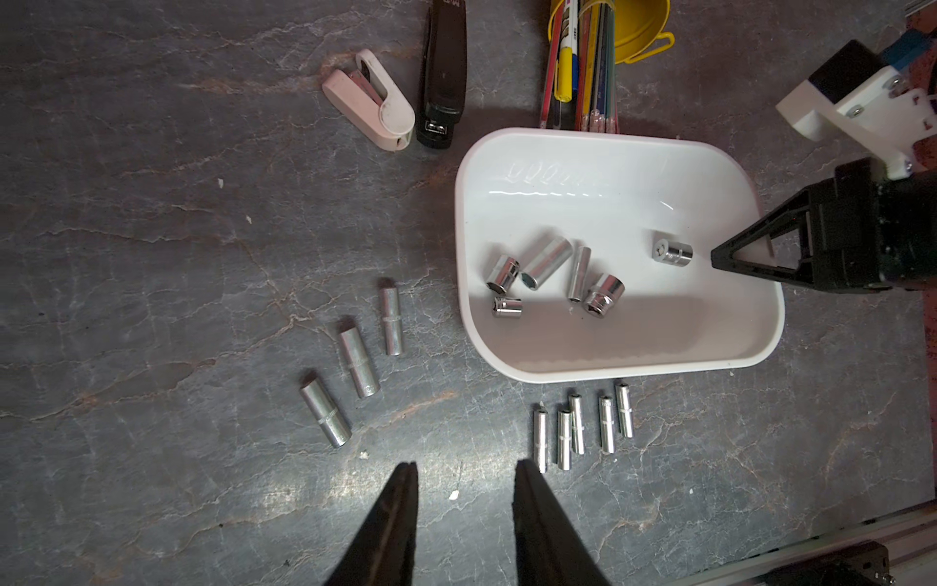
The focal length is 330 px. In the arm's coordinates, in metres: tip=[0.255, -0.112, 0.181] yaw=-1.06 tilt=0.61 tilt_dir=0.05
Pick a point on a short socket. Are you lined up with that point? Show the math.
Short socket: at (505, 271)
Where the gripper would land if it went straight down: (401, 374)
Error right in the picture ~ 0.084 m
Error up in the picture ~ 0.078 m
Picture right, in the arm's axes = (cos(yaw), sin(yaw)) = (cos(-1.06), sin(-1.06)) = (0.489, -0.872)
Picture up, in the arm's axes = (-sin(yaw), cos(yaw)) = (0.872, 0.489)
Move = error right * picture right + error up * picture up = 0.084 * (0.489, -0.872) + 0.078 * (0.872, 0.489) = (0.109, -0.035) m
Goal = tip + move = (0.255, -0.112) + (0.109, -0.035) = (0.364, -0.147) m
Distance to move = sqrt(0.109**2 + (-0.035)**2) = 0.114 m
Lined up (within 0.02 m)? 0.114 >= 0.02, so no
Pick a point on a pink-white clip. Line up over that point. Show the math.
Pink-white clip: at (385, 118)
Where the gripper would land if it went straight down: (401, 374)
Error right in the picture ~ -0.016 m
Error up in the picture ~ 0.178 m
Picture right, in the arm's axes = (cos(yaw), sin(yaw)) = (cos(-1.06), sin(-1.06)) = (0.489, -0.872)
Picture up, in the arm's axes = (-sin(yaw), cos(yaw)) = (0.872, 0.489)
Move = error right * picture right + error up * picture up = -0.016 * (0.489, -0.872) + 0.178 * (0.872, 0.489) = (0.147, 0.101) m
Goal = tip + move = (0.255, -0.112) + (0.147, 0.101) = (0.402, -0.011) m
Distance to move = sqrt(0.147**2 + 0.101**2) = 0.178 m
Lined up before moving (within 0.02 m)? 0.178 >= 0.02, so no
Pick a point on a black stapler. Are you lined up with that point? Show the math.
Black stapler: at (444, 50)
Where the gripper would land if it went straight down: (401, 374)
Error right in the picture ~ 0.024 m
Error up in the picture ~ 0.225 m
Picture right, in the arm's axes = (cos(yaw), sin(yaw)) = (cos(-1.06), sin(-1.06)) = (0.489, -0.872)
Picture up, in the arm's axes = (-sin(yaw), cos(yaw)) = (0.872, 0.489)
Move = error right * picture right + error up * picture up = 0.024 * (0.489, -0.872) + 0.225 * (0.872, 0.489) = (0.208, 0.089) m
Goal = tip + move = (0.255, -0.112) + (0.208, 0.089) = (0.463, -0.023) m
Distance to move = sqrt(0.208**2 + 0.089**2) = 0.226 m
Lined up (within 0.02 m)? 0.226 >= 0.02, so no
